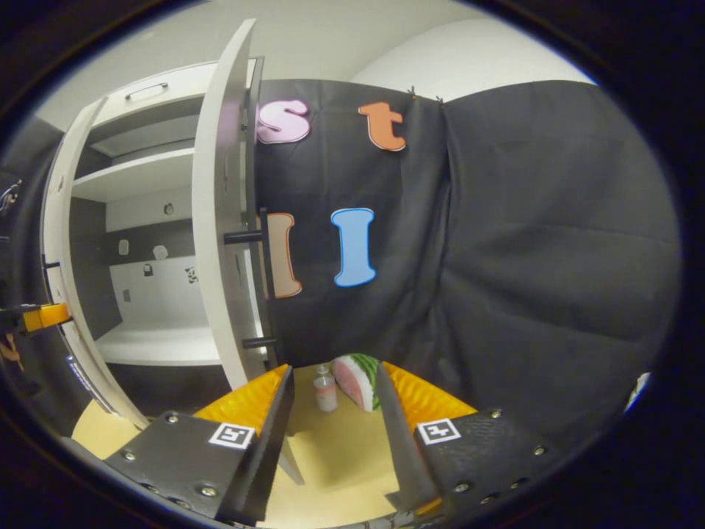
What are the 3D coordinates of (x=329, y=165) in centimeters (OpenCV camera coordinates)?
(-6.7, -35.6, 68.3)

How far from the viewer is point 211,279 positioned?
12.8cm

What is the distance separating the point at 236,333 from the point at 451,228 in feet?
2.56

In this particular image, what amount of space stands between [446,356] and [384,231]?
1.988 ft

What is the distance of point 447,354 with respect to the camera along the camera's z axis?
0.81 m

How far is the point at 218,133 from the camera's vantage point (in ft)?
0.39

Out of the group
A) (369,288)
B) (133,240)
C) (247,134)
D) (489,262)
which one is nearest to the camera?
(247,134)

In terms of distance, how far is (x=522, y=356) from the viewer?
525 millimetres

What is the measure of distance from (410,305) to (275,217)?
579mm

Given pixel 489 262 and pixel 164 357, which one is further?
pixel 489 262

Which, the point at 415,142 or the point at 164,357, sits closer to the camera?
the point at 164,357

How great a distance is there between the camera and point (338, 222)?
717mm

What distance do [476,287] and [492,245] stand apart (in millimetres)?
163

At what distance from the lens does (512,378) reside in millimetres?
539

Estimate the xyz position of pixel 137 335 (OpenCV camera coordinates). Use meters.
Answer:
(-0.531, 0.200, 0.375)

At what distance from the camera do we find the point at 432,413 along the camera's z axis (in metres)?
0.08

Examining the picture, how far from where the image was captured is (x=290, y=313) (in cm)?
71.8

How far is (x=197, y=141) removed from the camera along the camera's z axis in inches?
4.34

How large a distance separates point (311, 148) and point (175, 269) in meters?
0.57

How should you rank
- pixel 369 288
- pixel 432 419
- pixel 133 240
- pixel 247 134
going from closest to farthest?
pixel 432 419 → pixel 247 134 → pixel 133 240 → pixel 369 288

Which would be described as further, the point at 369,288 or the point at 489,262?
the point at 369,288

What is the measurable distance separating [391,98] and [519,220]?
692mm

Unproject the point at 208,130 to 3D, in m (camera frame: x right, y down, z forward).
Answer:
(-0.094, -0.105, 0.111)
